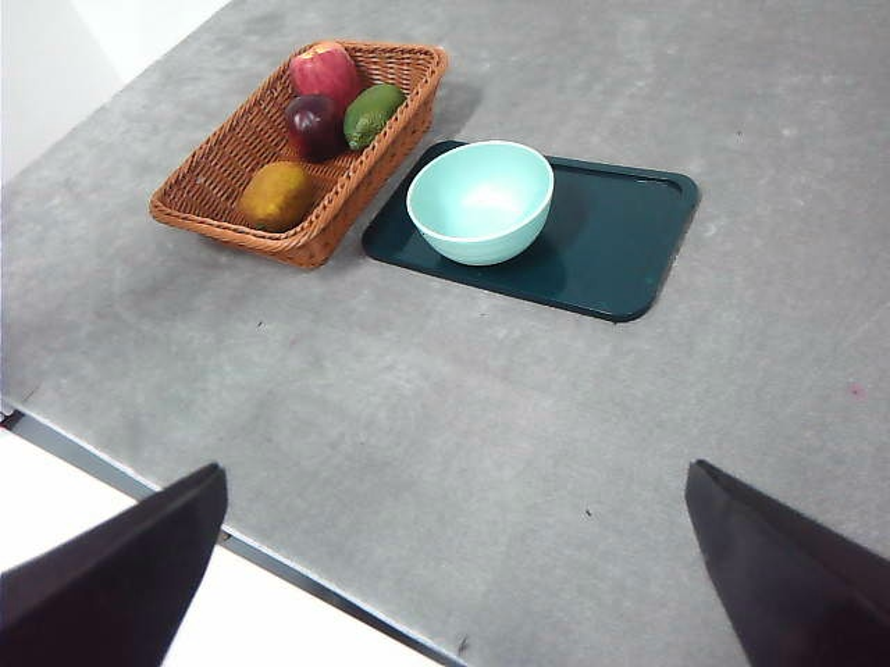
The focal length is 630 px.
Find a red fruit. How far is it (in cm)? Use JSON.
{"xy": [323, 70], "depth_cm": 64.9}
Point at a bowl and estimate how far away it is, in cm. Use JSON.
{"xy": [480, 200], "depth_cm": 55.4}
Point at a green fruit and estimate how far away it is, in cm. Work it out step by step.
Location: (369, 111)
Opposite edges: (346, 138), (393, 85)
Apparent size = √((393 - 346)² + (138 - 85)²) = 71 px
Physical size ≈ 7.1 cm
Depth = focal length · physical size / apparent size = 630 · 7.1 / 71 = 63.0 cm
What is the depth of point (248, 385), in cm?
50.8
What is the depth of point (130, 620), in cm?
9.3
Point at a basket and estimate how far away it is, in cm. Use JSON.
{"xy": [196, 200], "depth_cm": 61.8}
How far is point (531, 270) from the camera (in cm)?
52.1
